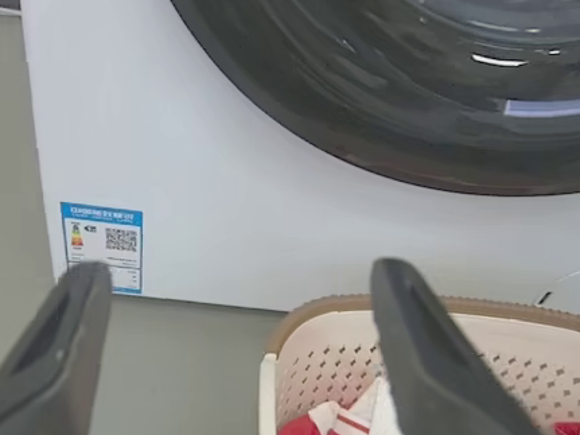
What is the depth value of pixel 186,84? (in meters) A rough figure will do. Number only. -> 0.46
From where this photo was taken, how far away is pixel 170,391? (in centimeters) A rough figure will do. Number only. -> 60
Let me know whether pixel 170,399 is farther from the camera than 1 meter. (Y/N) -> N
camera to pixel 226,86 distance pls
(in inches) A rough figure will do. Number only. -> 18
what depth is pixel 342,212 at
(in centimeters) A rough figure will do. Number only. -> 55
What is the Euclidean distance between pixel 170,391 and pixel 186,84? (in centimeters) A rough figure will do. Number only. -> 29
